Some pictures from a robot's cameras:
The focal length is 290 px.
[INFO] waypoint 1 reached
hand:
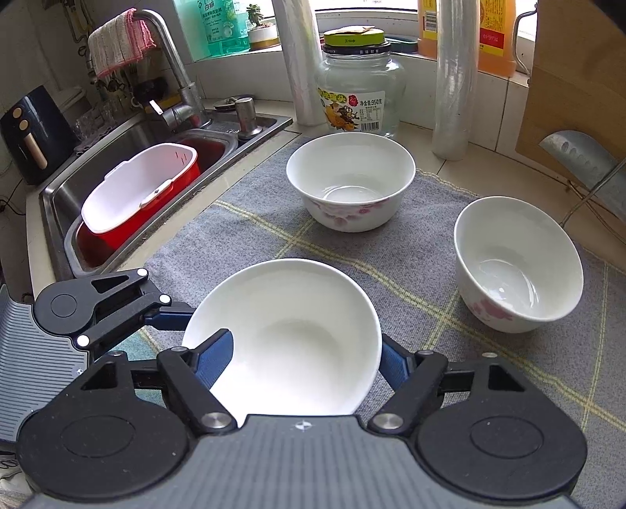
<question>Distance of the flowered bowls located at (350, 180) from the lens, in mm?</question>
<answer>284 millimetres</answer>
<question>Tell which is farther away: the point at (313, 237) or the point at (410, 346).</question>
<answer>The point at (313, 237)</answer>
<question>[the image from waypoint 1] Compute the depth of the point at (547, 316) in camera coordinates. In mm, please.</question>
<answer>153 millimetres</answer>
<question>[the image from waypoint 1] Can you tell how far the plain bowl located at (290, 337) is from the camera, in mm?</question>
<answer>171 millimetres</answer>
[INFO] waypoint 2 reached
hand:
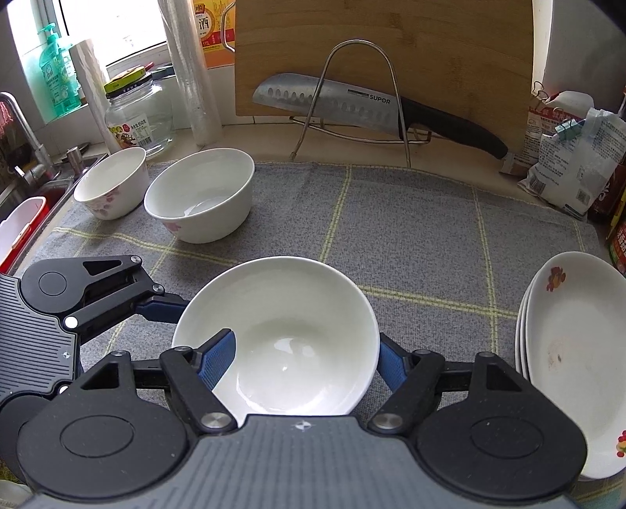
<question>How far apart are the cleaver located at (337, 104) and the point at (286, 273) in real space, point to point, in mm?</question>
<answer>222 millimetres</answer>
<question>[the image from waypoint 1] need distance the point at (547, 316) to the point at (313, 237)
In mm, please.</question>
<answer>209 millimetres</answer>
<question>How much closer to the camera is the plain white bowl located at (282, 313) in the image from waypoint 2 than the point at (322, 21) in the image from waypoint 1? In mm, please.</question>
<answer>237 millimetres</answer>
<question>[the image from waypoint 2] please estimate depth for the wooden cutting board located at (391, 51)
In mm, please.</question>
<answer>236 millimetres</answer>
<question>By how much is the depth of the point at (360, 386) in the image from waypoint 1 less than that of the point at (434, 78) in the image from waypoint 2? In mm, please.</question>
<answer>118 millimetres</answer>
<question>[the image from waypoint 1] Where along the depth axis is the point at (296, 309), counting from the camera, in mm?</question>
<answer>171 millimetres</answer>
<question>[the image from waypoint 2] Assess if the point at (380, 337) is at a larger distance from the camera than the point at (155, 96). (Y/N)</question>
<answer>N</answer>
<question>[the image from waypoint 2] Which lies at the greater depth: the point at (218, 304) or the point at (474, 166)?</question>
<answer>The point at (474, 166)</answer>
